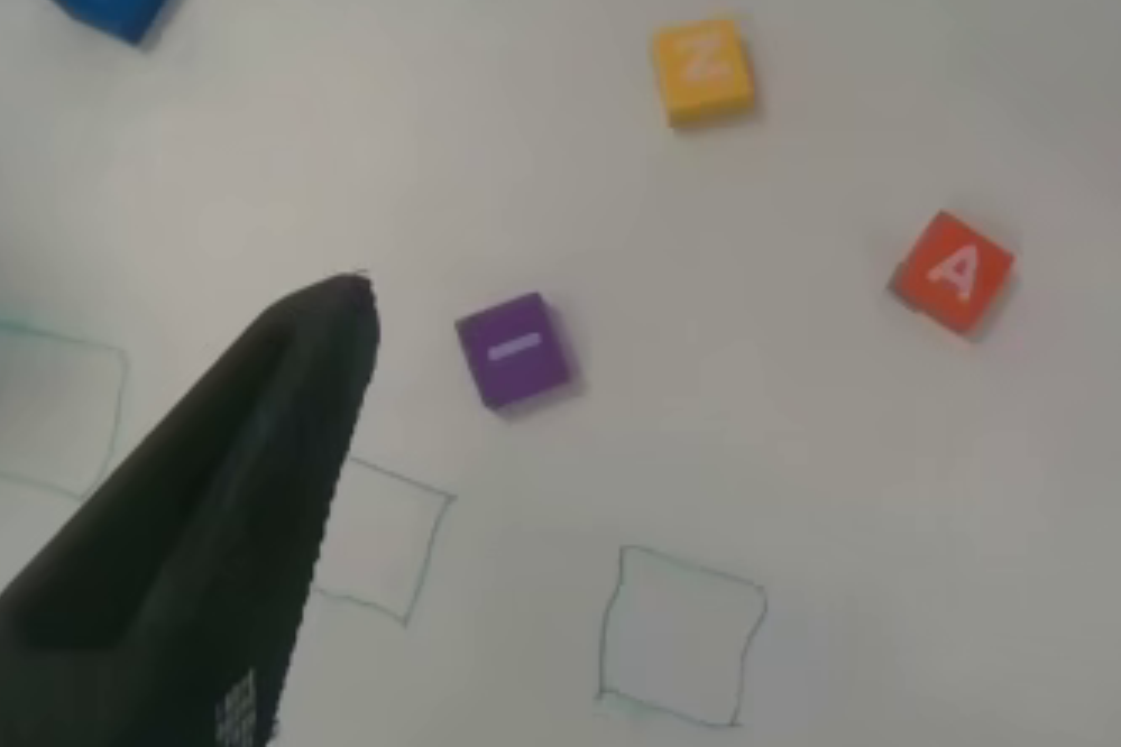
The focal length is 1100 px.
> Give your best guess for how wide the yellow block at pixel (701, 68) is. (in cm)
3 centimetres
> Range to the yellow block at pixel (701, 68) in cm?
37 centimetres
